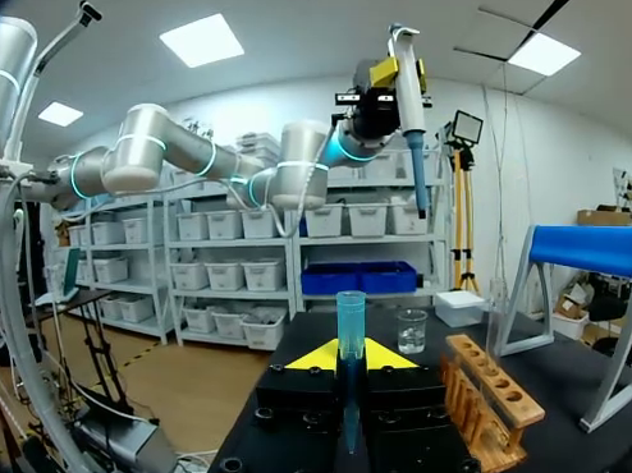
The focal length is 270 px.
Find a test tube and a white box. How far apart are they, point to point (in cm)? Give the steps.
Test tube: pixel (346, 367), depth ≈ 10.5 cm
White box: pixel (369, 216), depth ≈ 189.3 cm
Gap in the image plane ≈ 26.7 cm
Depth gap = 189.3 − 10.5 = 178.8 cm
Distance = √(gap in the image plane² + depth gap²) = √(26.7² + 178.8²) = 180.8 cm
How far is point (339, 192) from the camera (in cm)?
235.2
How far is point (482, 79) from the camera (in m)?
2.327
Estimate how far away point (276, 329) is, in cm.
193.5
